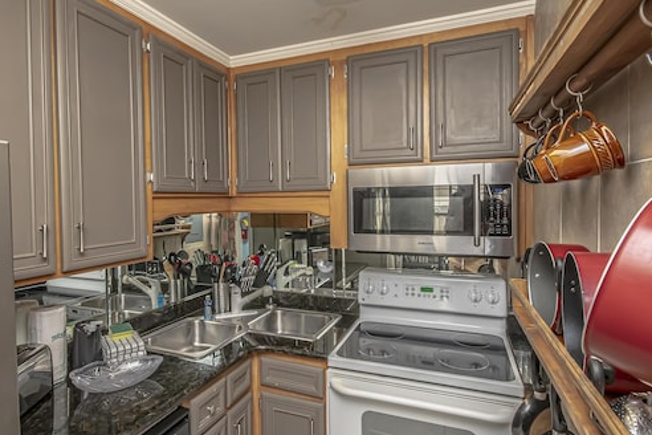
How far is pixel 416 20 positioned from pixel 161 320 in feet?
6.64

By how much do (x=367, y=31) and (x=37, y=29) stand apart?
1.45 meters

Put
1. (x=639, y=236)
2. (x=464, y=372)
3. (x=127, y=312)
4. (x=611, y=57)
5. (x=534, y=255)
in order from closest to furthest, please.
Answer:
(x=639, y=236)
(x=611, y=57)
(x=534, y=255)
(x=464, y=372)
(x=127, y=312)

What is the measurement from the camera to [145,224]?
1640 mm

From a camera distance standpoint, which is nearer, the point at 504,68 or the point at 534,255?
the point at 534,255

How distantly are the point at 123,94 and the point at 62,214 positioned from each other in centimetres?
57

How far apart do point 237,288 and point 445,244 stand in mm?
1226

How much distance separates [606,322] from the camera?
440 mm

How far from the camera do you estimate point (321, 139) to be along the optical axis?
208 cm

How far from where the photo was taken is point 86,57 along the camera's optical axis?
4.44 ft

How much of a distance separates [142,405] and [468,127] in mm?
1770

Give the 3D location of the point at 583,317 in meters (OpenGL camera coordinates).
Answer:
(0.40, -0.16, -0.63)

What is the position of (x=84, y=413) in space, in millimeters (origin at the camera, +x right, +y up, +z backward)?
(-786, -632, -1189)

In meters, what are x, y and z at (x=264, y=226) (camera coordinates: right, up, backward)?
(-0.42, -0.06, -2.53)

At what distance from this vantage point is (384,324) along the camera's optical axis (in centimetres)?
208

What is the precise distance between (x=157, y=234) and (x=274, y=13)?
1.24 meters

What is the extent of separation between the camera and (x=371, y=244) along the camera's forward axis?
6.46ft

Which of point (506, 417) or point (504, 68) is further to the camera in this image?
point (504, 68)

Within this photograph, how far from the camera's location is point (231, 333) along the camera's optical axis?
206 cm

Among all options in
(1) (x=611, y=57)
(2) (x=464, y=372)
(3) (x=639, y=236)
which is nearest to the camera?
(3) (x=639, y=236)

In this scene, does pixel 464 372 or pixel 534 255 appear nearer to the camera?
pixel 534 255

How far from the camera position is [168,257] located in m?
2.05

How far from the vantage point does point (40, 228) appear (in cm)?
118
